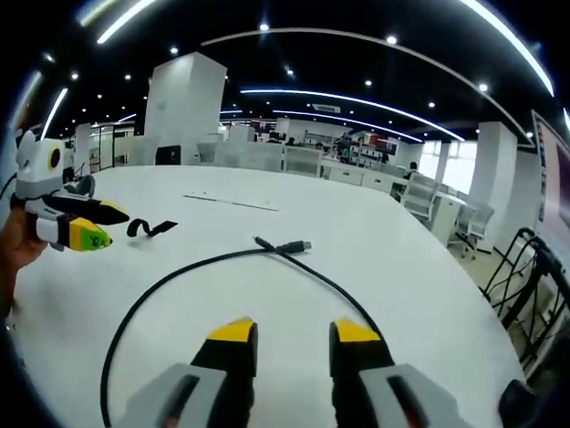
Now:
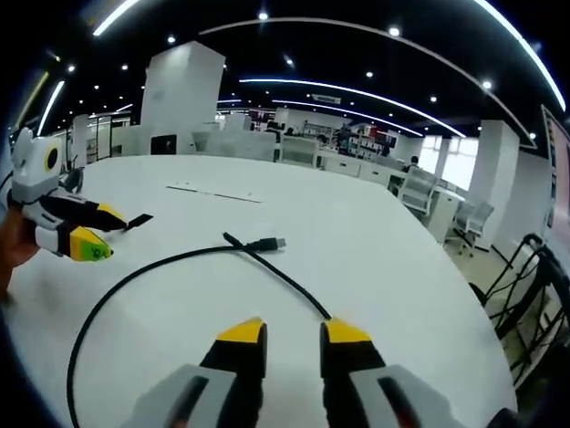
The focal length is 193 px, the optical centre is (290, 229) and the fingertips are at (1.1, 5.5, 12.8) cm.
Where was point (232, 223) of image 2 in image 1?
[256, 228]
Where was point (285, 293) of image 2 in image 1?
[318, 292]
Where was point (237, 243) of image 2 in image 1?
[269, 246]
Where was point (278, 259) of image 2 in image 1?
[307, 260]
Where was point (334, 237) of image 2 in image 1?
[351, 240]
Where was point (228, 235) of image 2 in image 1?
[259, 239]
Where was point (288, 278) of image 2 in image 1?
[321, 275]
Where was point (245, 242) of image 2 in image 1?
[275, 245]
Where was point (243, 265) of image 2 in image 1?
[275, 266]
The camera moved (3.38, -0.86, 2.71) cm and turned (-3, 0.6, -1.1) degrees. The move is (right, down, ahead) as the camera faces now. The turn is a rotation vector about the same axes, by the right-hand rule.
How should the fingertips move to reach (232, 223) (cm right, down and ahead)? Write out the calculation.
Match in image 1: (256, 228)
Lens distortion: too large to triangulate
Depth by eye: about 31.5 cm
Right of the camera: about -9.9 cm
Down from the camera: about -1.1 cm
Offset = (right, down, depth) - fingertips = (-9.9, -1.1, 31.5) - (1.1, 5.5, 12.8) = (-11.0, -6.6, 18.7) cm
Between the fingers? no
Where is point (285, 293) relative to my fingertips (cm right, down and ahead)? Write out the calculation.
Match in image 1: (318, 292)
Lens distortion: small
Without the rotation = (318, 292) rotated by (3, -0.6, 1.1) degrees = (314, 281)
Parallax in x = 314 - 285 = 29 px
Pixels from centre = 314 - 290 = 24 px
Depth = (focal length * move right - pixels from centre * move ahead) / parallax = (193 * 3.38 - 24 * 2.71) / 29 = (652.34 - 65.04) / 29 = 587.3 / 29 = 20.3 cm
Right of the camera: about -0.5 cm
Down from the camera: about 6.9 cm
Offset = (right, down, depth) - fingertips = (-0.5, 6.9, 20.3) - (1.1, 5.5, 12.8) = (-1.6, 1.4, 7.5) cm
Between the fingers? no
